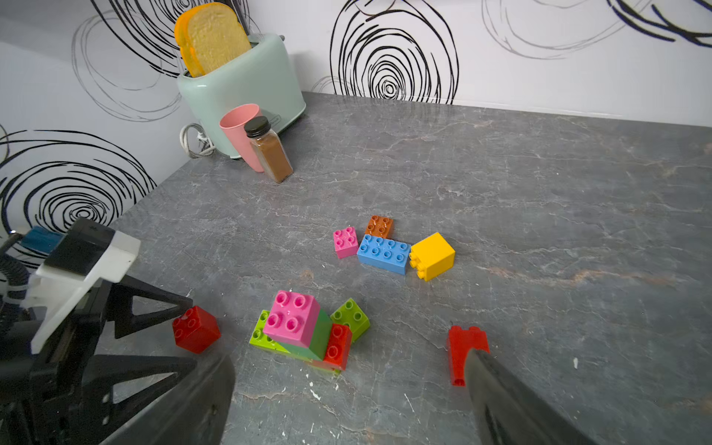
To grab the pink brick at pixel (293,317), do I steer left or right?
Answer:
left
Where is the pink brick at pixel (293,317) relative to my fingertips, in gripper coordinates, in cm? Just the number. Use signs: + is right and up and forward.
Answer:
-4.1, -5.0, 6.9
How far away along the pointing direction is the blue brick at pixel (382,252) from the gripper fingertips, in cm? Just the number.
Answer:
20.3
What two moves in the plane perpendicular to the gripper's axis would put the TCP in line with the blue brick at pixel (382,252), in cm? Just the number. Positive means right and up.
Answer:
4.0, -8.6
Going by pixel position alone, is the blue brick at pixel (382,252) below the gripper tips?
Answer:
no
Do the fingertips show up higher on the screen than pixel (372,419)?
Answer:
yes
